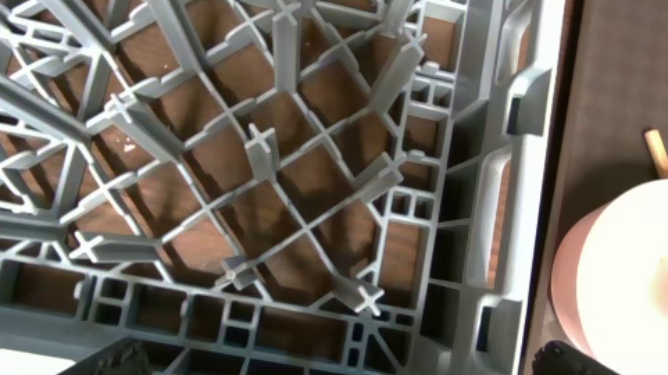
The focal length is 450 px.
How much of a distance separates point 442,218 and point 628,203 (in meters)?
0.094

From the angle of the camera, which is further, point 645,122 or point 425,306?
point 645,122

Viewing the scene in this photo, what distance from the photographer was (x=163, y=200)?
25.4cm

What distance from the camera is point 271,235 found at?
257 mm

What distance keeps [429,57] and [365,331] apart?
6.65 inches

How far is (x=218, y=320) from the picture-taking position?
24.7 cm

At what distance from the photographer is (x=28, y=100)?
0.636 ft

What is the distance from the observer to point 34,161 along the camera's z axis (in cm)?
24.4

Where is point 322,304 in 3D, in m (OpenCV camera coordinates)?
(-0.006, 0.066, 0.250)

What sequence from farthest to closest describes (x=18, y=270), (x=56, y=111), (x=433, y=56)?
(x=433, y=56) → (x=18, y=270) → (x=56, y=111)

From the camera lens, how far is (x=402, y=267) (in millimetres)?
260

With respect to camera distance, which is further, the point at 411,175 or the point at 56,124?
the point at 411,175

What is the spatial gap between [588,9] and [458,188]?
16.0cm

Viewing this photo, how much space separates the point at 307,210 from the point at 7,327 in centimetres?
15.7

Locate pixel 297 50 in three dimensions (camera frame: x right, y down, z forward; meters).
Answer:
(-0.017, -0.063, 0.212)

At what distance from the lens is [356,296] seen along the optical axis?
8.86 inches

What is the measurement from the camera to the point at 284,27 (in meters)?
0.187

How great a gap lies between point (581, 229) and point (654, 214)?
0.116ft

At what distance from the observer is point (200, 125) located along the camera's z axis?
0.263 metres

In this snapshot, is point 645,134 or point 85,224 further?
point 645,134

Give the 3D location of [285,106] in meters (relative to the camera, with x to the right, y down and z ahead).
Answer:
(-0.028, -0.047, 0.267)

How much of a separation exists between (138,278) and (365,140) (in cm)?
14.8

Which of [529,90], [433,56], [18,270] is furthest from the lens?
[433,56]
